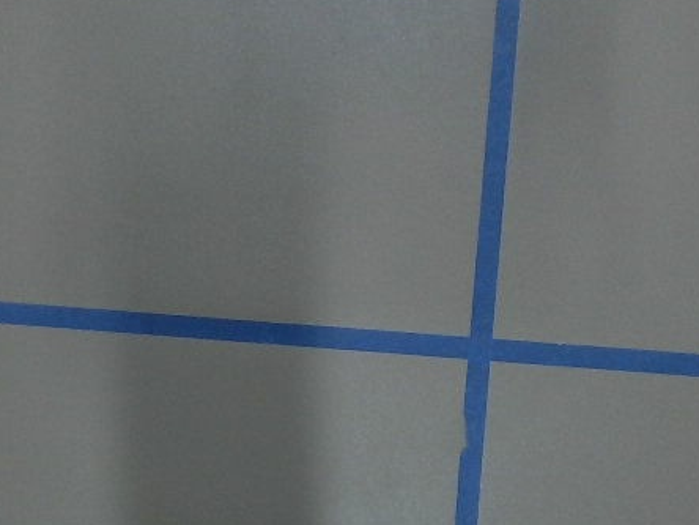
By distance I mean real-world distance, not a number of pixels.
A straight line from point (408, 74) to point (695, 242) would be 0.144 meters long.
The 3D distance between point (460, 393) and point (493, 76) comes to 0.140 meters.
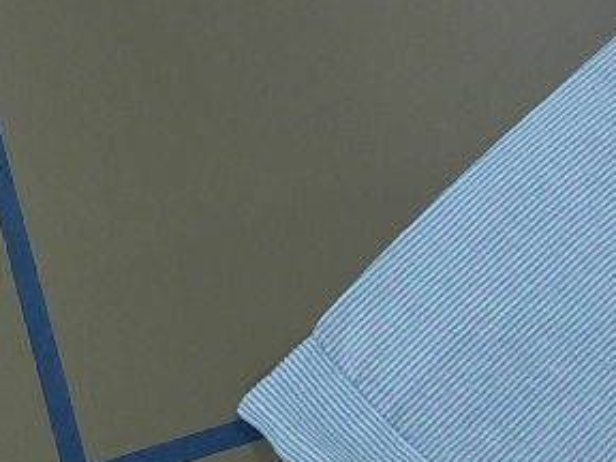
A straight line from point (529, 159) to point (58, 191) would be 0.198 meters long.
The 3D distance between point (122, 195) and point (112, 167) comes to 0.013 meters.
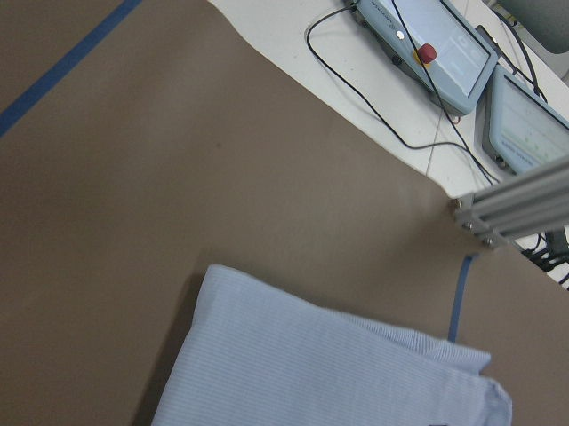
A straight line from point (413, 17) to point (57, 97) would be 0.604 meters long.
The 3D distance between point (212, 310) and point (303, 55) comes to 0.415 meters.
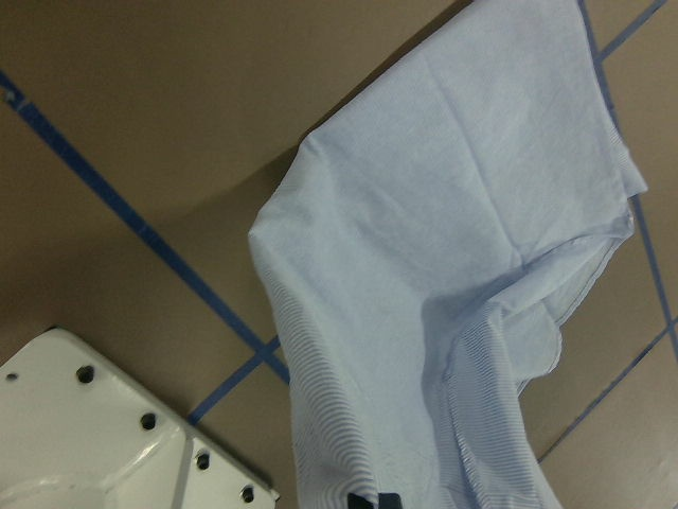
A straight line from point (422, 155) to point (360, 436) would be 0.260 meters long.
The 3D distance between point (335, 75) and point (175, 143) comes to 0.122 meters.
